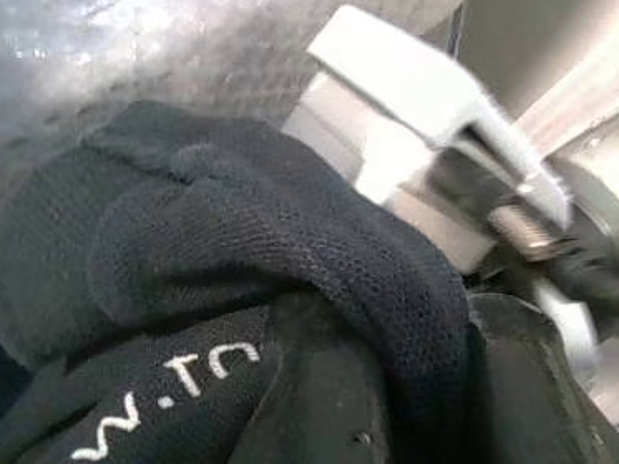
- Range to the black garment seen at x=226, y=398? I need it in inches.
- Roughly 3.5 in
- What's the camera's distance to point x=261, y=456? I need it in inches.
- Roughly 2.6 in
- Give me the depth of point x=306, y=362. I need it in inches.
- Roughly 2.9 in
- Please tell me whether point x=327, y=431 or point x=193, y=193 is farther from the camera.
- Point x=193, y=193
